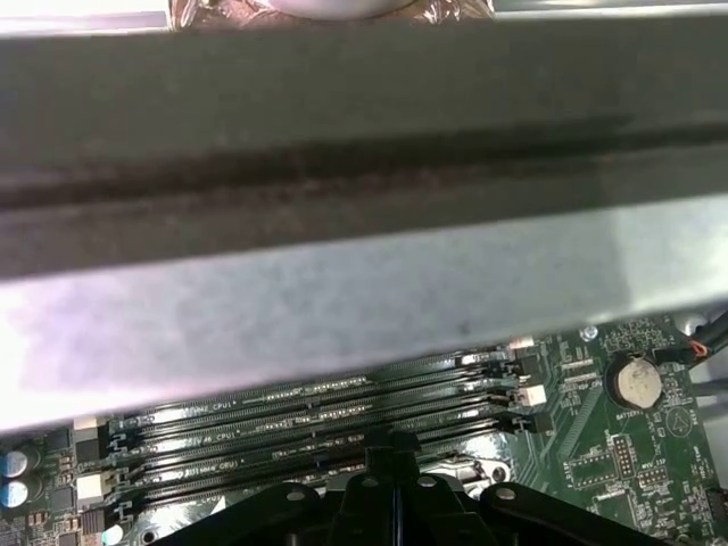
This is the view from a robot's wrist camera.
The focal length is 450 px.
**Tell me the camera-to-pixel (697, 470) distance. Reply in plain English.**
Roughly 18.8 cm from the viewpoint.

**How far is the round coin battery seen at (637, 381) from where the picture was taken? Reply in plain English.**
18.3 cm.

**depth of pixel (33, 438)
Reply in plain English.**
It's roughly 15.1 cm from the lens.

